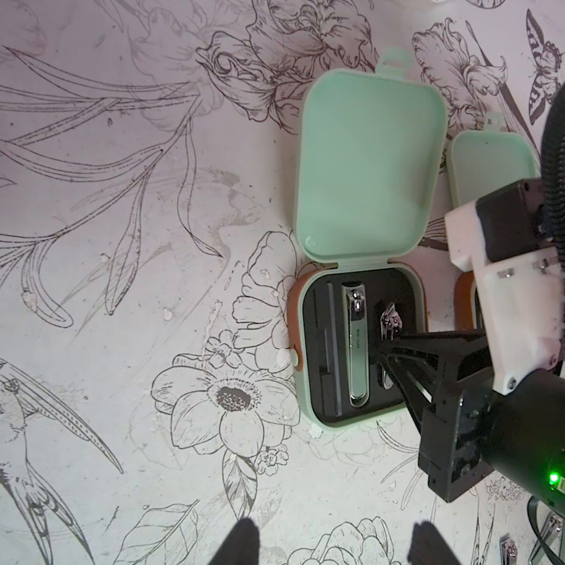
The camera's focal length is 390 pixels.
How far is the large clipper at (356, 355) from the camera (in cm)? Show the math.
True span ~ 8.2 cm
Opposite edges: (355, 285), (358, 405)
Span in the image = sqrt((358 - 355)**2 + (405 - 285)**2) = 120 px
Distance = focal length * true span / span in the image = 390 * 8.2 / 120 = 26.6 cm
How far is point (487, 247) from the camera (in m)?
0.19
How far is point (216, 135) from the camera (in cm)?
24.8
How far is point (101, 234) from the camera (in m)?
0.22
